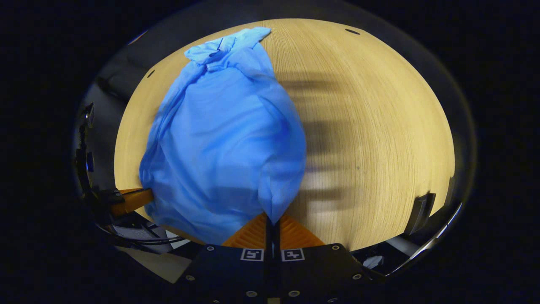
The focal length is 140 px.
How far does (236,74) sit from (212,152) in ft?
0.440

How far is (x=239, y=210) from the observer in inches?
5.42

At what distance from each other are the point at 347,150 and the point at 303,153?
52 mm

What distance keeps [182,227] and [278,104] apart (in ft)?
0.794

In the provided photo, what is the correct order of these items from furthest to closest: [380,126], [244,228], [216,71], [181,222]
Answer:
[216,71], [181,222], [380,126], [244,228]

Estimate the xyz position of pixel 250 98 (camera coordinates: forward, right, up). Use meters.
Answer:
(0.153, -0.025, 0.080)

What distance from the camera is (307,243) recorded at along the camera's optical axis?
0.079 metres

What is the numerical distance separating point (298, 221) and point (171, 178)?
7.27 inches

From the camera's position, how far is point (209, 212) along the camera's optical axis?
0.470 ft

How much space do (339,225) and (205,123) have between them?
217 millimetres

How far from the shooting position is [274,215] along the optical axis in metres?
0.120

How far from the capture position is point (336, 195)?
0.410ft

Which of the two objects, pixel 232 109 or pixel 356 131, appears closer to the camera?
pixel 356 131

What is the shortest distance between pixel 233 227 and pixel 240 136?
0.404 ft

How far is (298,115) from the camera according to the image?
0.475 ft

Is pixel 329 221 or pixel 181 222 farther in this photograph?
pixel 181 222

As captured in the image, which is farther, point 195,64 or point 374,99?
point 195,64

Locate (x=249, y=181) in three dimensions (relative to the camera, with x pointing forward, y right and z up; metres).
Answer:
(0.139, -0.023, -0.031)

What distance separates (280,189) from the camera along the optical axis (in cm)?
12.3

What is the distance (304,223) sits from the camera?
12.7 centimetres

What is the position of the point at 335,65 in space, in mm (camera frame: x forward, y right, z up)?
(148, 101, 159)

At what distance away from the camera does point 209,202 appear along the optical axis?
0.144m

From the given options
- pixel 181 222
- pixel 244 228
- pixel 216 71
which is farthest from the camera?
pixel 216 71
